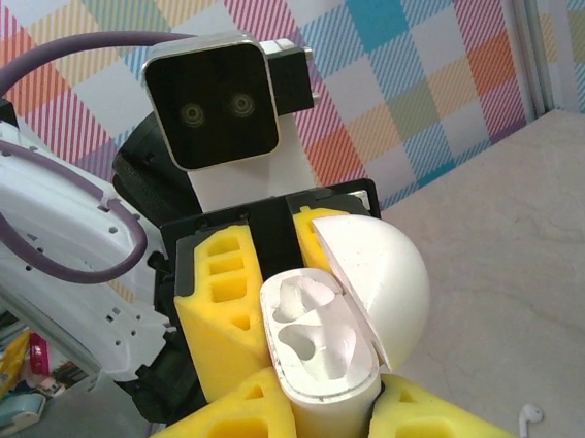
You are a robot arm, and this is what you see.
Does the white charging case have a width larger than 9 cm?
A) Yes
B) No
B
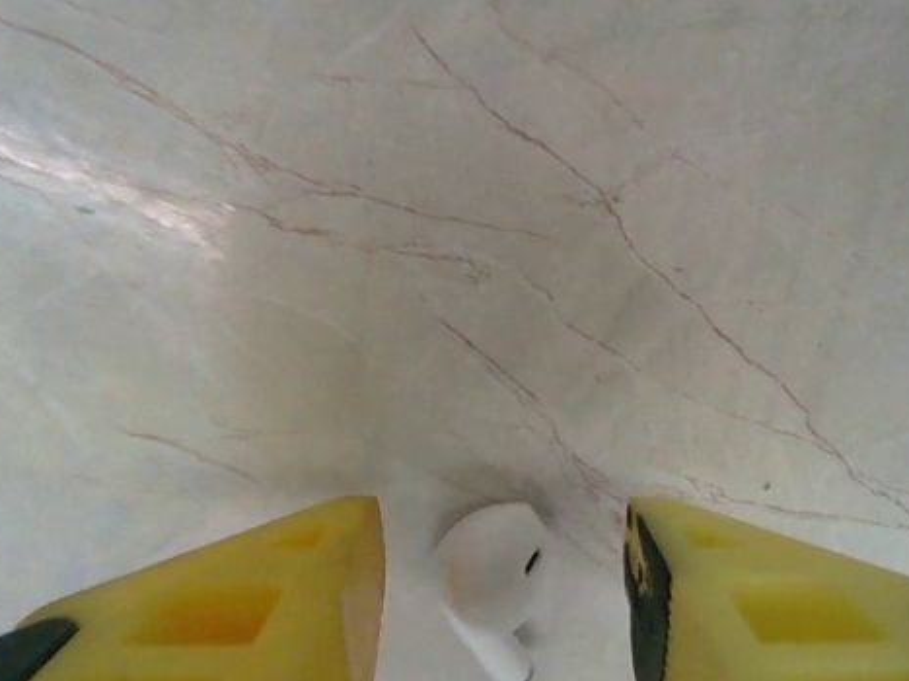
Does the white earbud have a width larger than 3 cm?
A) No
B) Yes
A
